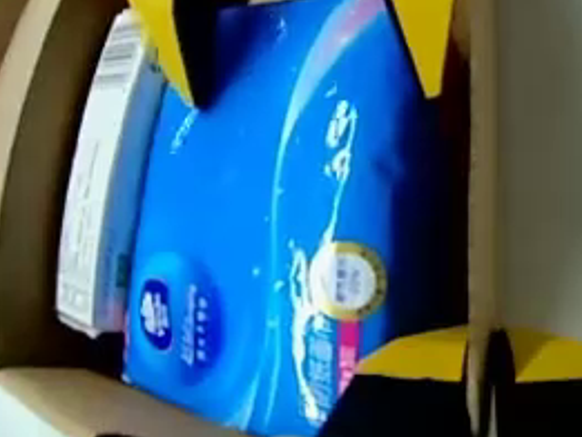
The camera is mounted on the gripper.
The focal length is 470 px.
1. How far away does the spot at pixel 502,210 sit from the point where this was shot?
Options: 55.8 inches | 26.6 inches | 12.7 inches | 6.0 inches
6.0 inches
2. How far is the spot at pixel 150,208 located from the spot at pixel 540,226?
Options: 5.3 inches | 22.8 inches | 10.9 inches
5.3 inches
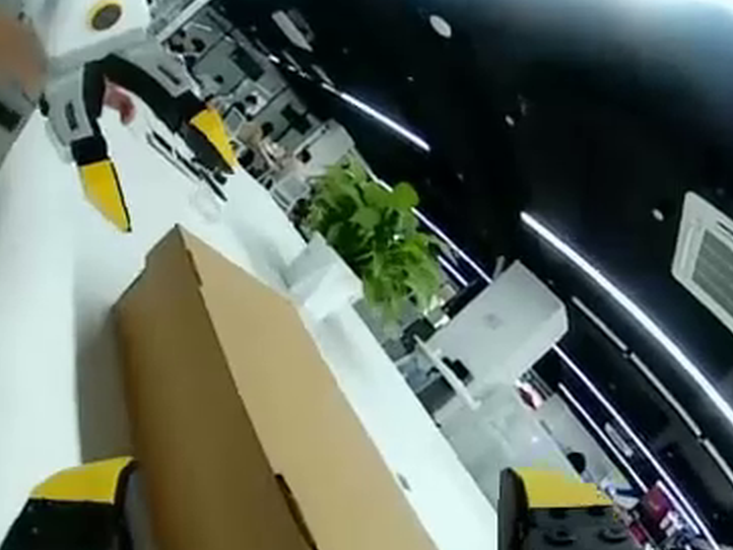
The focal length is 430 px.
3. How far away does the spot at pixel 480,108 sit from the point where this was shot?
Options: 308.3 inches | 142.2 inches | 668.5 inches
142.2 inches
4. How far is the spot at pixel 465,538 located from the spot at pixel 378,86?
Options: 95.3 inches | 45.0 inches | 201.6 inches | 21.3 inches
201.6 inches
